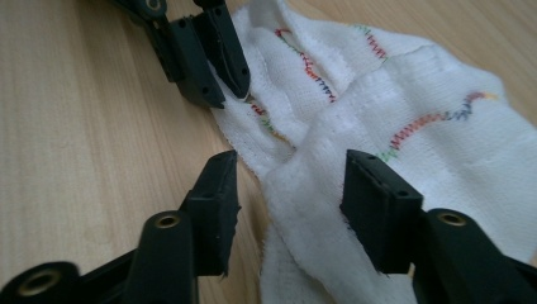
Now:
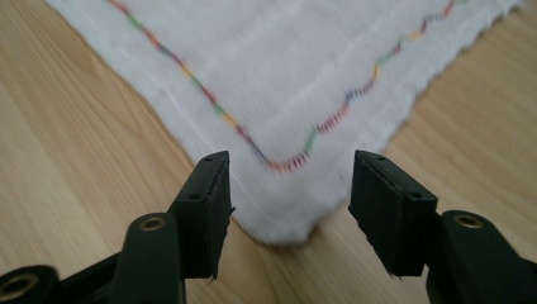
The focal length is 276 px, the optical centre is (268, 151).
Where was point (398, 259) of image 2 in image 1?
on the gripper
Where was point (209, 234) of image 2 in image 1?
on the gripper
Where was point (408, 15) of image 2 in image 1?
out of view
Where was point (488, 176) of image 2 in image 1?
out of view
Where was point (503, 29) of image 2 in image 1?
out of view
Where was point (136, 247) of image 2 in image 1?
on the gripper
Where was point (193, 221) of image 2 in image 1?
on the gripper
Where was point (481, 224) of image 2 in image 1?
on the gripper
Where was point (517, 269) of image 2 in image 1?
on the gripper
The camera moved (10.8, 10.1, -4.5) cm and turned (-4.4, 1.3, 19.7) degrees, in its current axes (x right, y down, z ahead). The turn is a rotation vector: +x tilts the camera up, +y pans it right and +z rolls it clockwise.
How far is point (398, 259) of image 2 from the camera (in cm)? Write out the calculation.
In image 1: it moves with the camera, so can't triangulate
Estimated depth ≈ 7.2 cm
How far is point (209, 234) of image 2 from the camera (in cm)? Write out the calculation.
In image 1: it moves with the camera, so can't triangulate
Estimated depth ≈ 6.8 cm
